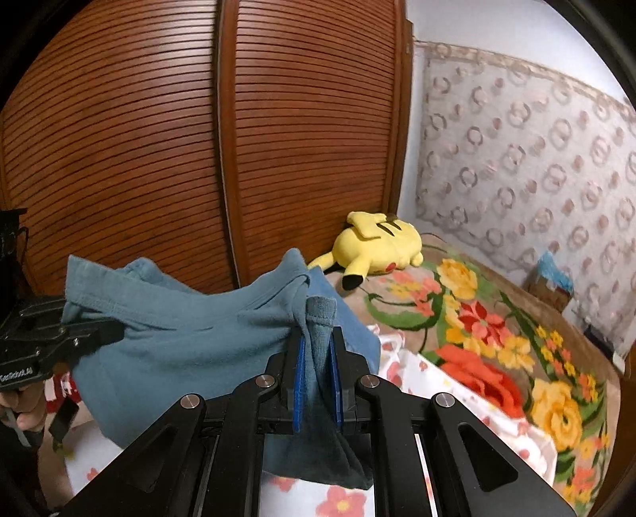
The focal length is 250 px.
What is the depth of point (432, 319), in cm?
71.3
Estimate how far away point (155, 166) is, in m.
0.478
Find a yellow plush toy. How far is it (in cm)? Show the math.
Location: (378, 243)
Opposite edges: (350, 212), (373, 275)
Span in pixels = sqrt((373 - 350)**2 + (275 - 212)**2) = 67 px
Real span ~ 23.4 cm
Distance = focal length * real span / span in pixels = 250 * 23.4 / 67 = 87.3 cm
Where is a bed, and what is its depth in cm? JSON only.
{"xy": [517, 358], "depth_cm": 57.0}
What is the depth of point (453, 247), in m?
1.071
